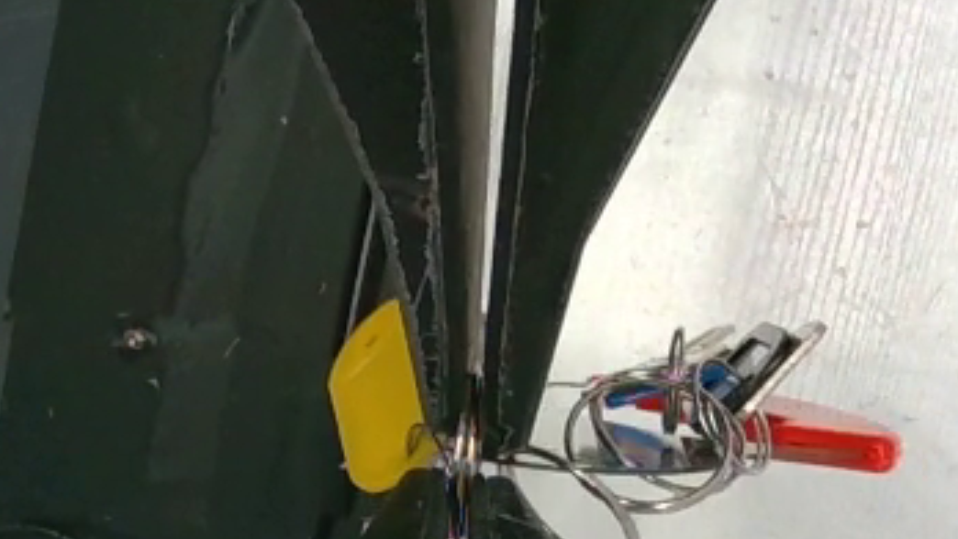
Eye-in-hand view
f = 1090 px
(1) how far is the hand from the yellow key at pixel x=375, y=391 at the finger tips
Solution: 0.9 in
